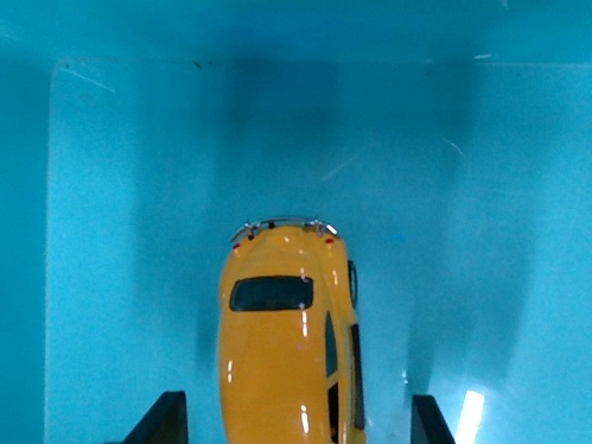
Along the camera's viewing axis, the yellow beetle car near (x=290, y=367) is 138 millimetres out.
The horizontal offset in the image from the tool tip to the yellow beetle car near (x=290, y=367) is 2 millimetres to the left.
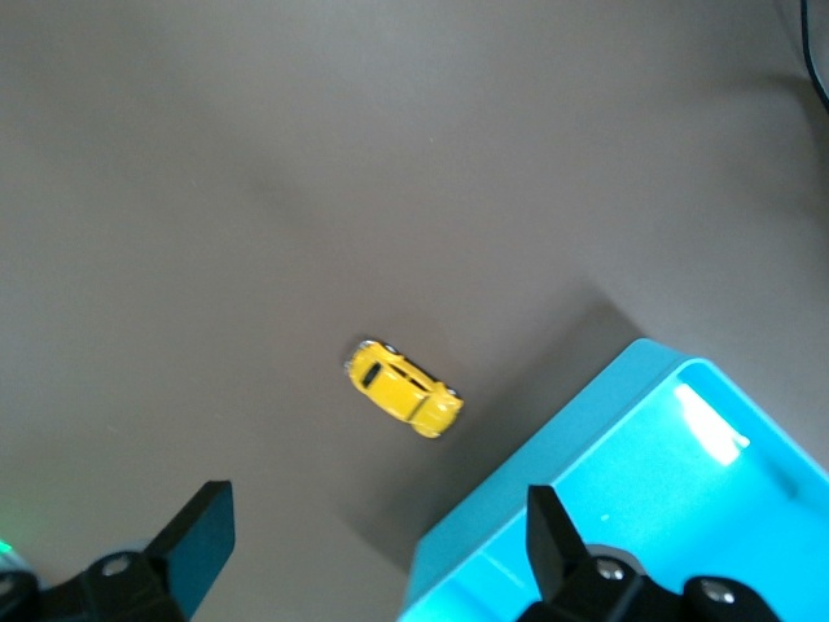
Along the camera's viewing axis, the car is 437 millimetres out.
The horizontal offset in the image from the tool tip to the car is 3 millimetres to the right.
